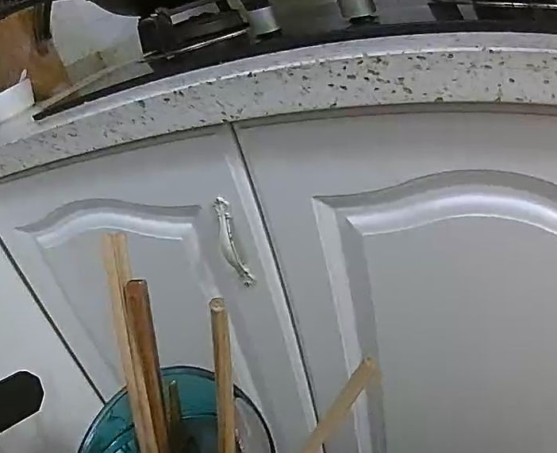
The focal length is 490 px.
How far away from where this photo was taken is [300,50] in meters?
0.43

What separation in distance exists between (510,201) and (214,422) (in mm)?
305

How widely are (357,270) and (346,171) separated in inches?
4.27

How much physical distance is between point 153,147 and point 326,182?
178mm

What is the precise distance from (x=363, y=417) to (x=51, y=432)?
0.55 meters

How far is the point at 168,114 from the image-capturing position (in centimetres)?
43.7

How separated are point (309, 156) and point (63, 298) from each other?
48.9 centimetres

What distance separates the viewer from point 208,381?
256 mm

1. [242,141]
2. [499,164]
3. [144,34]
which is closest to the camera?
[499,164]

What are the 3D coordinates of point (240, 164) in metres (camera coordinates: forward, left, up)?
(0.474, 0.035, 0.061)

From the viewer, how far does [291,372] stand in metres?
0.61

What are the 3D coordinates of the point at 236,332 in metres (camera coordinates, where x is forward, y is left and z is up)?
(0.613, 0.054, -0.135)

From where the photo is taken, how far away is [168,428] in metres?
0.26

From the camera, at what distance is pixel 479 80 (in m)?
0.33

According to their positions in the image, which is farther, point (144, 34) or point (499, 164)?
point (144, 34)

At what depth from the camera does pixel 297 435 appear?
68.3 centimetres

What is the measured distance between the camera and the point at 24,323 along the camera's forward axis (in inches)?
28.28

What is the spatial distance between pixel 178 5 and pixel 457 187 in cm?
46.4

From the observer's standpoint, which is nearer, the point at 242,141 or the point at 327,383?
the point at 242,141

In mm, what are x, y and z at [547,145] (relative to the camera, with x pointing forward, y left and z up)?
(349, -217, 79)

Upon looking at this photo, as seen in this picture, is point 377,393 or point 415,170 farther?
point 377,393

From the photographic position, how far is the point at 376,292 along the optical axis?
0.50 m

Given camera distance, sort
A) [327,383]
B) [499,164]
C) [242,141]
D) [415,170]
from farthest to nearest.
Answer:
[327,383]
[242,141]
[415,170]
[499,164]
